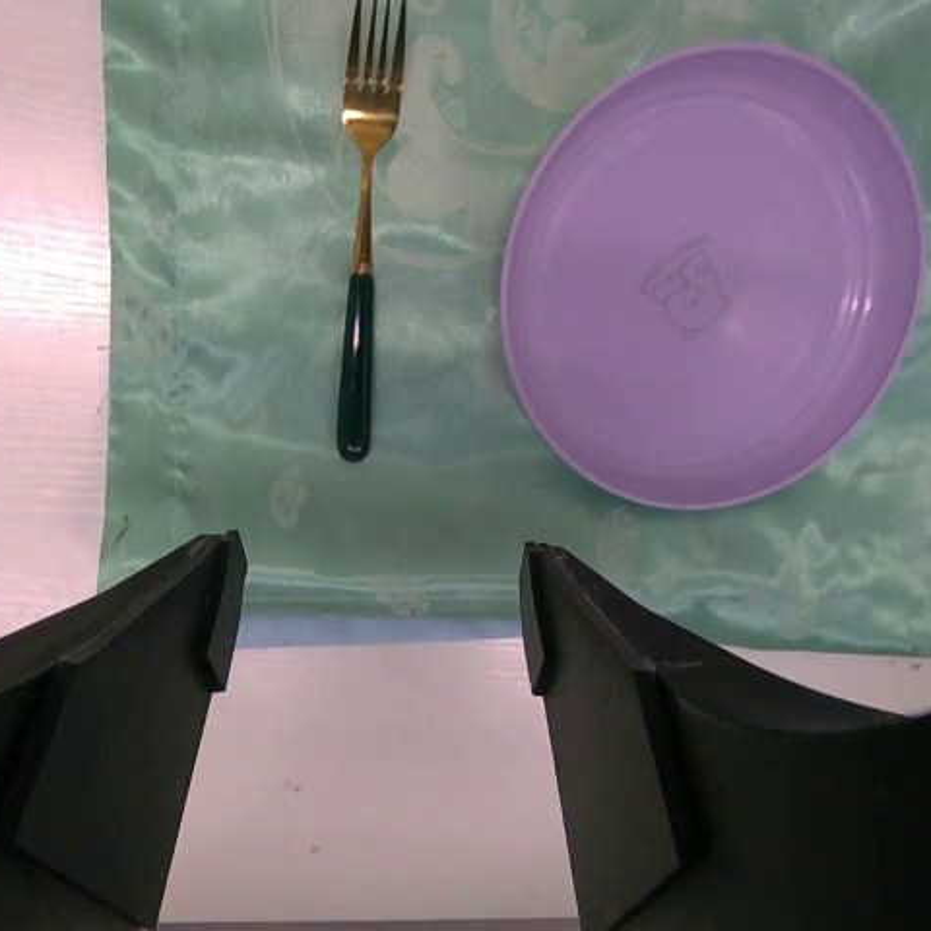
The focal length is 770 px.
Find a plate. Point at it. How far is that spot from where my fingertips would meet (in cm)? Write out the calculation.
Where the fingertips would meet: at (376, 558), depth: about 14.9 cm
Plate: at (714, 266), depth: about 35.0 cm
Ahead = object depth - fingertip depth = 35.0 - 14.9 = 20.1 cm
Right of the fingertips: about 14.8 cm
Down from the fingertips: about -11.2 cm
Straight-line distance = sqrt(ahead^2 + right^2 + down^2) = sqrt(20.1^2 + 14.8^2 + (-11.2)^2) = 27.4 cm
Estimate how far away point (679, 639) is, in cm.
9.5
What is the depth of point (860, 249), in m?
0.353
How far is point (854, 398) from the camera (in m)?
0.362
